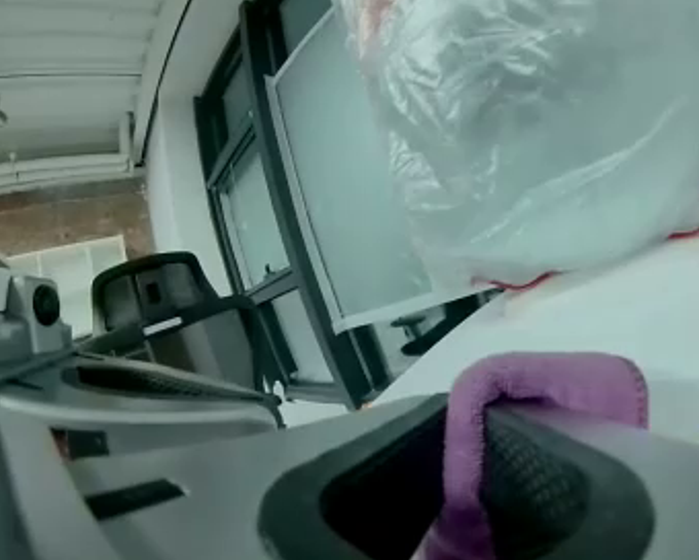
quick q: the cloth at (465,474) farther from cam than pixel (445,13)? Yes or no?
No.

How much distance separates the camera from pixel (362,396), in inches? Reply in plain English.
In camera coordinates, pixel (362,396) has a depth of 55.2 in.

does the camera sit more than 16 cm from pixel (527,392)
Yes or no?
No.

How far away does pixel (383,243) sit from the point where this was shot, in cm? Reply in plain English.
From the lens, pixel (383,243) is about 112.1 cm away.

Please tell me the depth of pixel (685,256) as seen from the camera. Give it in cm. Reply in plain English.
Pixel (685,256) is at a depth of 10.4 cm.

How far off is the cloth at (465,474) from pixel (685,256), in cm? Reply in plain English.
The distance separating pixel (685,256) and the cloth at (465,474) is roughly 16.4 cm.

